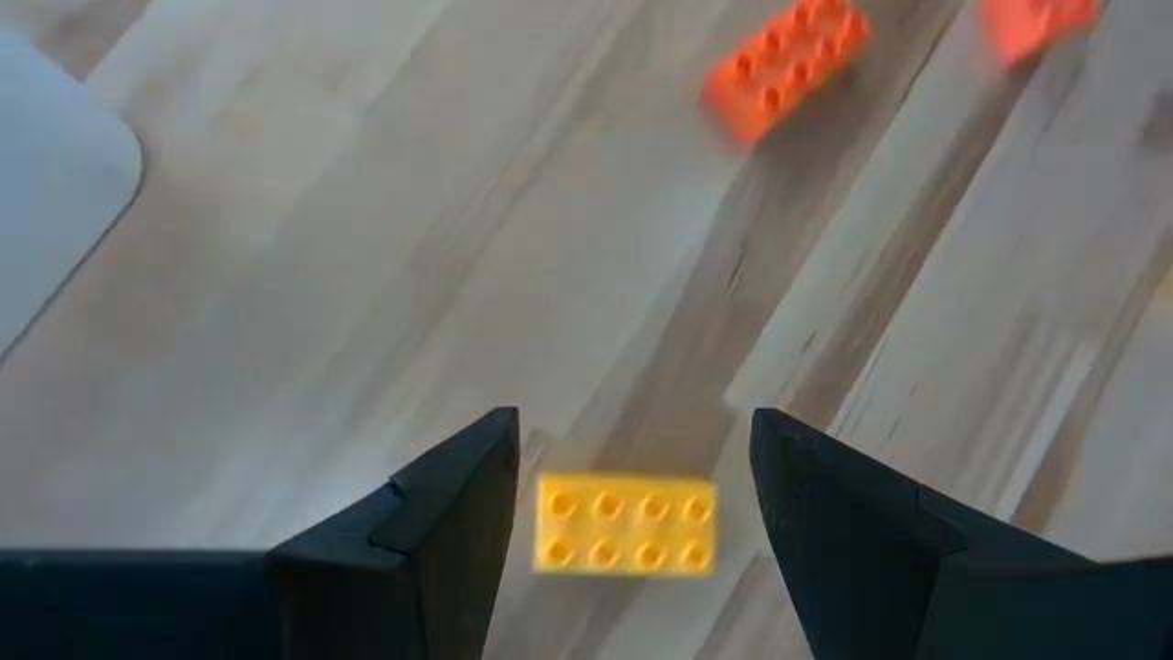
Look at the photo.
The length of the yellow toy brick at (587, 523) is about 62 mm.
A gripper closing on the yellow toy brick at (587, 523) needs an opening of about 34 mm.
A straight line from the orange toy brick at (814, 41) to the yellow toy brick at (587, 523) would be 202 mm long.
